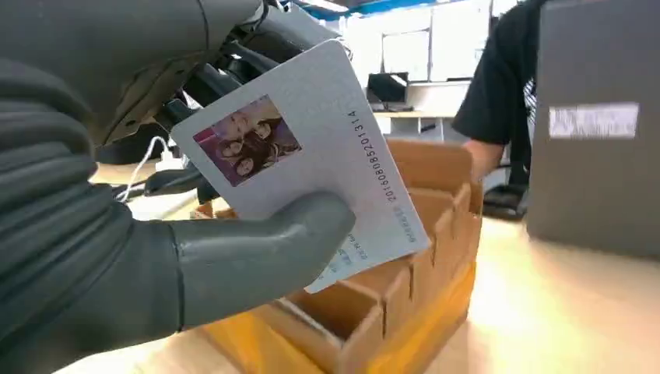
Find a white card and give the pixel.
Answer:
(311,156)

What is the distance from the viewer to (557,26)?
0.284 meters
